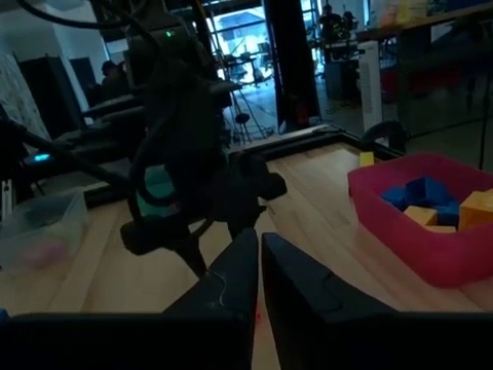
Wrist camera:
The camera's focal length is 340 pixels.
If the blue block @ 396,191 and the orange block @ 486,206 swapped places, would the blue block @ 396,191 end up farther right in the picture? Answer in JSON.
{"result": "yes"}
Suppose the picture is spun 180°: on which side of the orange block @ 486,206 does the blue block @ 396,191 land, left or right? Answer in JSON.
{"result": "right"}
